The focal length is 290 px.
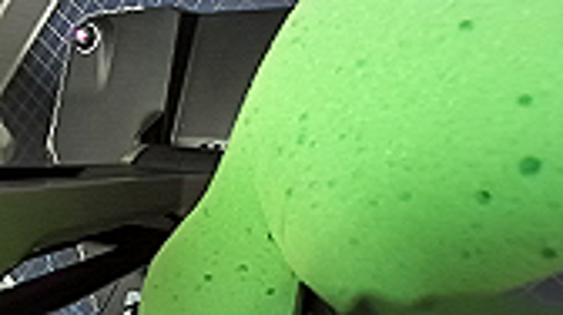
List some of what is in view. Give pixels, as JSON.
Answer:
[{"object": "sponge", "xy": [403, 152]}]

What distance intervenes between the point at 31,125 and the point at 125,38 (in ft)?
2.22

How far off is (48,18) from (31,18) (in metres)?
0.04

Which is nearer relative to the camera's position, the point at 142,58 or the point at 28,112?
the point at 142,58

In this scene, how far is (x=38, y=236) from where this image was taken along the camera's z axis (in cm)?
14.6

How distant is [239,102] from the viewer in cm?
47.7

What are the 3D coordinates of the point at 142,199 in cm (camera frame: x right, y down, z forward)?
(-9.4, 2.8, 21.1)

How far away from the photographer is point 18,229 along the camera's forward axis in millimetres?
138

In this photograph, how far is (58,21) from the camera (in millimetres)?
912

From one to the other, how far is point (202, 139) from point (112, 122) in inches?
6.36

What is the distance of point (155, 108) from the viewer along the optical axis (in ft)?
1.56

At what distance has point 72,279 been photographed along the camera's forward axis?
0.18m

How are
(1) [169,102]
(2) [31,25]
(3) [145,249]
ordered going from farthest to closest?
(2) [31,25]
(1) [169,102]
(3) [145,249]

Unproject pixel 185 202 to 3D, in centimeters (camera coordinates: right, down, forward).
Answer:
(-7.6, 3.7, 25.4)

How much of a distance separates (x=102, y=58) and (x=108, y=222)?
445mm

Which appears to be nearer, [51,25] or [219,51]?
[219,51]

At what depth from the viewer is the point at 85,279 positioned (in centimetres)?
18.5

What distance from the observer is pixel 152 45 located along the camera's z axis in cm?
49.7
